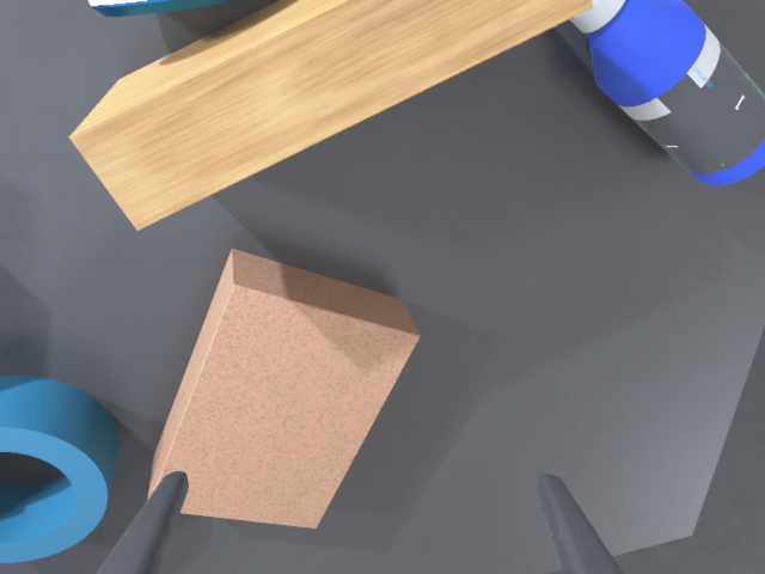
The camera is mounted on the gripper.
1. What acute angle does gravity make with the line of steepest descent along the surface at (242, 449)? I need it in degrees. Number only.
90
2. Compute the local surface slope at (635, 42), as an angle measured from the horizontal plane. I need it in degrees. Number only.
33
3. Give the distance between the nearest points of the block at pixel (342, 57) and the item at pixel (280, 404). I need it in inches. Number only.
2.8
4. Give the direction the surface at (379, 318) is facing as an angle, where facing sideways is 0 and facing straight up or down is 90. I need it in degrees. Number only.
1
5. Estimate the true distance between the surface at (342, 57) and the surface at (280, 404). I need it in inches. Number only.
8.9
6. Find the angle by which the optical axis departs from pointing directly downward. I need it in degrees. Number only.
32
